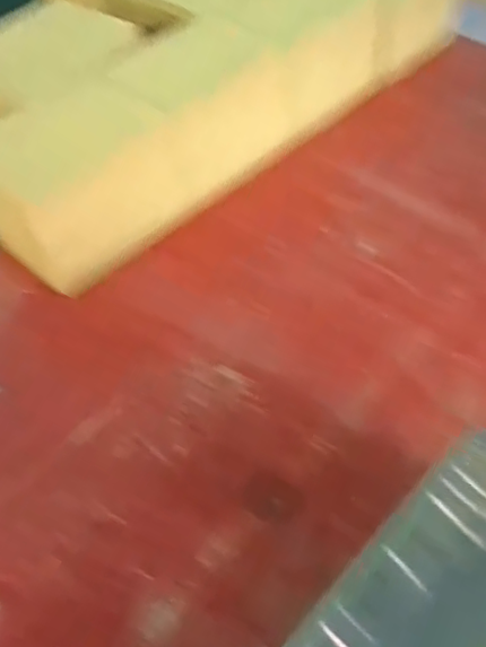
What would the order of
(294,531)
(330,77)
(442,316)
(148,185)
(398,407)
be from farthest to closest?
(330,77), (148,185), (442,316), (398,407), (294,531)

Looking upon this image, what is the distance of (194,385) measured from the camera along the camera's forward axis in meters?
0.563

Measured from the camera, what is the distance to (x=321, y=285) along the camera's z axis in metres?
0.635

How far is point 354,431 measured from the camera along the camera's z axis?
0.541m

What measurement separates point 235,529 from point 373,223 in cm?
33.2

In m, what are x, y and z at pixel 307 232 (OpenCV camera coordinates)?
(0.063, -0.089, 0.670)

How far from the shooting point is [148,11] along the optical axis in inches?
28.90

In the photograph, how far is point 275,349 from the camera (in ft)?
1.937

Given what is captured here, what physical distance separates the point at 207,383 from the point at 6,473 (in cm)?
17.0

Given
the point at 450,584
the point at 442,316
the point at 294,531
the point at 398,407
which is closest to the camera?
the point at 450,584

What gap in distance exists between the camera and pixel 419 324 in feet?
1.998

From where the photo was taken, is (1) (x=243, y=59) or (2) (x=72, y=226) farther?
(1) (x=243, y=59)

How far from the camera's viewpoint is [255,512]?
1.635 feet

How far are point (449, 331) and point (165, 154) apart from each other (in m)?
0.332

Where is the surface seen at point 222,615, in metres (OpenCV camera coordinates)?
(-0.014, 0.199, 0.466)

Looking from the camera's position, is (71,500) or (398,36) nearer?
(71,500)

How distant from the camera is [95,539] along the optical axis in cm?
49.8

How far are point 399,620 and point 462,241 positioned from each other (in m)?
0.407

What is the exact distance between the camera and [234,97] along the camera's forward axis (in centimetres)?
74.4

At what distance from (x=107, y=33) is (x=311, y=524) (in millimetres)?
516

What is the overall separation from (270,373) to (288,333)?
47 mm

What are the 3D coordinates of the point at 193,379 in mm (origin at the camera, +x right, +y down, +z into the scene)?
(-41, 47, 567)

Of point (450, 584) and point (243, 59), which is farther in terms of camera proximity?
point (243, 59)
